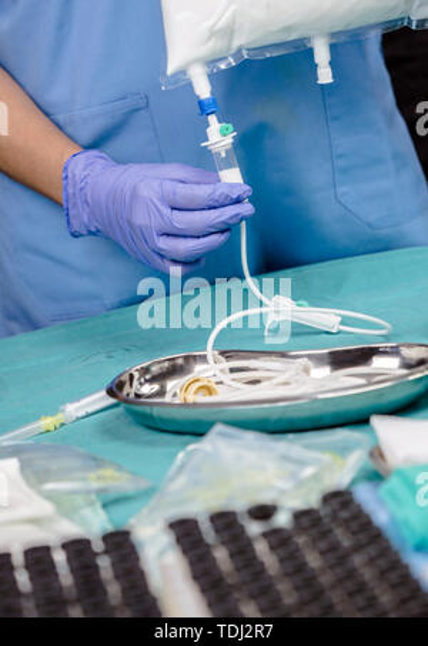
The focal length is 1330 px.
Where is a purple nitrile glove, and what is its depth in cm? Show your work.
Location: (153, 208)
Edge pixels: (64, 190), (250, 216)
Apparent span = √((250 - 64)² + (216 - 190)²) = 188 px
Actual span ≈ 16.3 cm
Distance = focal length × actual span / apparent span = 1330 × 16.3 / 188 = 115.3 cm
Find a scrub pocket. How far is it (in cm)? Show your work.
Location: (84, 258)
Edge pixels: (53, 321), (121, 99)
Apparent span = √((121 - 53)² + (321 - 99)²) = 232 px
Actual span ≈ 23.8 cm
Distance = focal length × actual span / apparent span = 1330 × 23.8 / 232 = 136.4 cm
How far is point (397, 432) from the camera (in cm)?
83.6
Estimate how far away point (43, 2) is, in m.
1.301
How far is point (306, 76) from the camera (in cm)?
136.0
